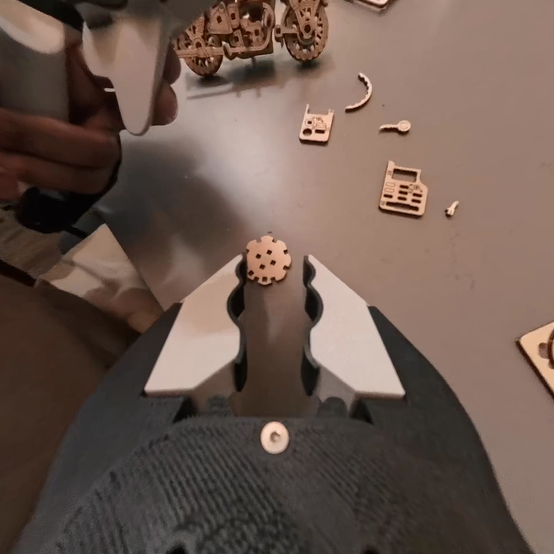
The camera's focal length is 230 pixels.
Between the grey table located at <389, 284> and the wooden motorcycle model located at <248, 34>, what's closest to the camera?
grey table
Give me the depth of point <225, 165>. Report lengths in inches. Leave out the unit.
7.2
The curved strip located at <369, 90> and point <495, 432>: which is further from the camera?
curved strip located at <369, 90>
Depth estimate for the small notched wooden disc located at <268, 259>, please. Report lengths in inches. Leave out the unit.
6.3
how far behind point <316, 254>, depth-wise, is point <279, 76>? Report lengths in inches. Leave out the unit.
1.5
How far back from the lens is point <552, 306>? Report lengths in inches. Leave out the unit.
5.3
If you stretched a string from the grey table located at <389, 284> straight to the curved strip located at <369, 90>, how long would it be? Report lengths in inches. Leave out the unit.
6.0
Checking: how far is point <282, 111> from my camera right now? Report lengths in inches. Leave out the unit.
7.4
